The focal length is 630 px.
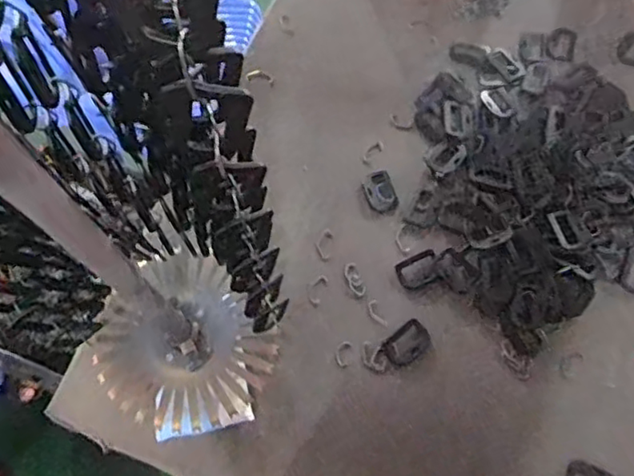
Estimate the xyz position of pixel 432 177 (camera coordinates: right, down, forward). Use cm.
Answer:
(16.4, -8.6, 89.5)

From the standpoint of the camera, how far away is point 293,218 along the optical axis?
2.864ft

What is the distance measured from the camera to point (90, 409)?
2.527 feet

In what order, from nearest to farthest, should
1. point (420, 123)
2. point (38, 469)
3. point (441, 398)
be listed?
1. point (441, 398)
2. point (420, 123)
3. point (38, 469)

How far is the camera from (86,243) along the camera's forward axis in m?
0.422

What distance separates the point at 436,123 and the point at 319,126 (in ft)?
0.569

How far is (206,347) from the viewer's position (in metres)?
0.719

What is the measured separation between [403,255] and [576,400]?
10.99 inches

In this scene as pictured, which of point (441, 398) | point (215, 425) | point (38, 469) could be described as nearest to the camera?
point (215, 425)

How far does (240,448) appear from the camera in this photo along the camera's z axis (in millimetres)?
757

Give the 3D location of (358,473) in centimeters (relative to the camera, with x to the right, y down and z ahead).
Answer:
(5.0, 28.6, 76.9)

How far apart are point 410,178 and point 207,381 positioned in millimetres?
400

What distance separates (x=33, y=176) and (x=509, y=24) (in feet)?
2.922

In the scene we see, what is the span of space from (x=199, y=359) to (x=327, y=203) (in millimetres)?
293

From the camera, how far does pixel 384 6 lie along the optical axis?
1047 millimetres

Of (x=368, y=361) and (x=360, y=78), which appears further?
(x=360, y=78)

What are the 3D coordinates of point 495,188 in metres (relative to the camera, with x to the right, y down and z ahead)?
(0.247, -0.068, 0.875)

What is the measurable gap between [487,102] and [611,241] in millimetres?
269

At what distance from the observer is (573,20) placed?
999 mm

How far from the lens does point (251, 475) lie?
75.3cm

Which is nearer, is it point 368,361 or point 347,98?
point 368,361

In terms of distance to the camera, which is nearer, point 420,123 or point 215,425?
point 215,425

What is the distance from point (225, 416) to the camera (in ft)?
2.352
